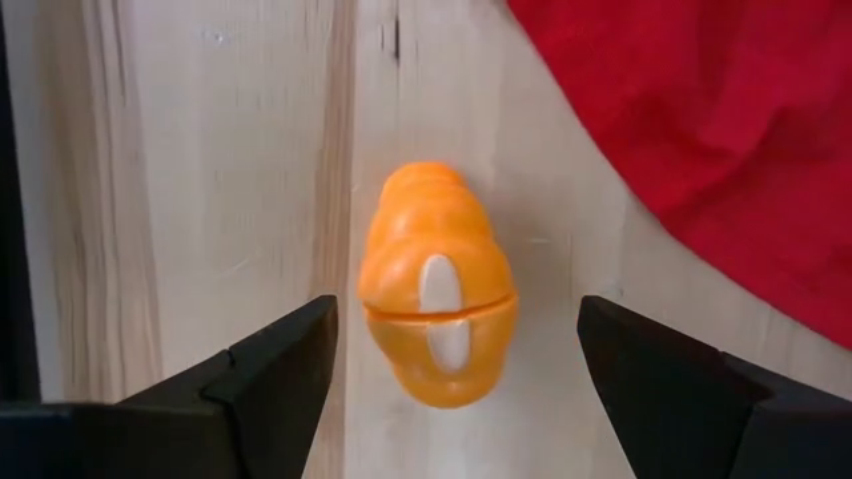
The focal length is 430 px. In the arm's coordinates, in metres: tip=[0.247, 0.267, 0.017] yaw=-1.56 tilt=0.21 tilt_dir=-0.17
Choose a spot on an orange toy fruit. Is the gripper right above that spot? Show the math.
Orange toy fruit: pixel (435, 288)
Spot straight below the gripper: (468, 318)
Error right in the image ≈ -0.009 m
Error up in the image ≈ 0.009 m
Image right, in the arm's axes = (cos(yaw), sin(yaw)) = (cos(-1.56), sin(-1.56)) = (0.011, -1.000)
Image up, in the arm's axes = (-sin(yaw), cos(yaw)) = (1.000, 0.011)
Move = error right × image right + error up × image up = -0.009 × (0.011, -1.000) + 0.009 × (1.000, 0.011) = (0.009, 0.009) m
New position = tip + move = (0.247, 0.267) + (0.009, 0.009) = (0.256, 0.276) m
Length of the move = √(0.009² + 0.009²) = 0.013 m
Lined up (within 0.02 m)? 0.013 < 0.02, so yes
